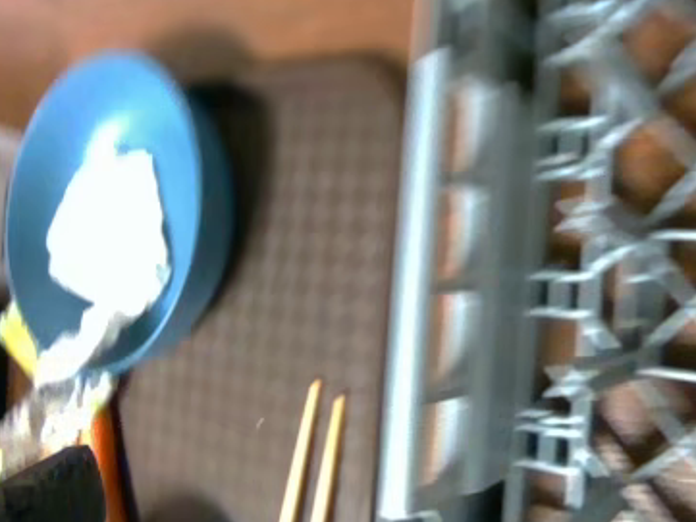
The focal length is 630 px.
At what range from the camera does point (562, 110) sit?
27.2cm

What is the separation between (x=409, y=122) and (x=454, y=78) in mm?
112

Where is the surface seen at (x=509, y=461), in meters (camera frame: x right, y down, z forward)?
(0.071, 0.087, 0.263)

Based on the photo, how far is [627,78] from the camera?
254 mm

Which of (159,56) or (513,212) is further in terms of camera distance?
(159,56)

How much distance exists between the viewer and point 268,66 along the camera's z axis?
0.395 m

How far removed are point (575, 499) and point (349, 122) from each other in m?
0.226

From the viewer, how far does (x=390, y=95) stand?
1.106 feet

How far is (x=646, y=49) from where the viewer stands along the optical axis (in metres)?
0.251

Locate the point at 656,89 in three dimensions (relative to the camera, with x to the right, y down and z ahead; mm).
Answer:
(128, -71, 245)

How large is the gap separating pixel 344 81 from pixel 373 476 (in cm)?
21.7

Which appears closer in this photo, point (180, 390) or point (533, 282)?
point (533, 282)

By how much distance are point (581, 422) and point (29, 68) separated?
53.1 cm

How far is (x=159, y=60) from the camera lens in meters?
0.461

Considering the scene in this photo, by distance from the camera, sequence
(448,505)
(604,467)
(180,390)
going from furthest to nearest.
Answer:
1. (180,390)
2. (604,467)
3. (448,505)

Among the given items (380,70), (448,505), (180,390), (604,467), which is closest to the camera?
(448,505)

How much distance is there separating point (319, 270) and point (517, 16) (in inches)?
6.90

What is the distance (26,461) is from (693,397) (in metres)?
0.415

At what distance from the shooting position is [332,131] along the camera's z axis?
362 millimetres

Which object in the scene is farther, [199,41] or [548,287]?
[199,41]

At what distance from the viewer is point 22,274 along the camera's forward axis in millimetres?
465

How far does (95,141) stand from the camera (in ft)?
1.537

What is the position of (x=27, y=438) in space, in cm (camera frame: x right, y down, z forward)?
(-21.4, 12.1, 45.3)
